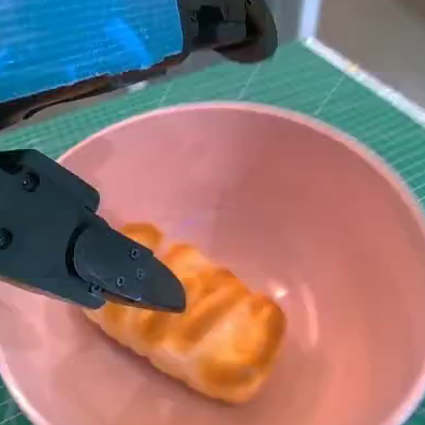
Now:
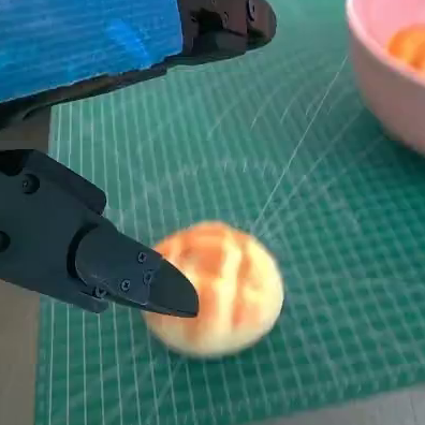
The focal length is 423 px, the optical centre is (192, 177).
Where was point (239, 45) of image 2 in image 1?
on the gripper
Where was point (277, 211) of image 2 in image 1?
out of view
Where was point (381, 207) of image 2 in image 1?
out of view
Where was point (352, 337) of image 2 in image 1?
out of view
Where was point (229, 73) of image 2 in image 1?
out of view
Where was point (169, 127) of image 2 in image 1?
out of view
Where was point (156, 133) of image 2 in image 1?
out of view
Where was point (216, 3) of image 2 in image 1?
on the gripper
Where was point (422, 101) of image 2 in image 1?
out of view
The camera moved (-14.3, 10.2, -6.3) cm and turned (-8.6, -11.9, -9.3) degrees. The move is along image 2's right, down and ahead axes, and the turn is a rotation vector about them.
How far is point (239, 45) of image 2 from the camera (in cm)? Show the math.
Same point in image 1: it moves with the camera, so can't triangulate
Depth by eye ≈ 11.3 cm
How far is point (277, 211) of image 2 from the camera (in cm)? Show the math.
Same point in image 1: out of view, so can't triangulate
Depth by eye ≈ 29.4 cm
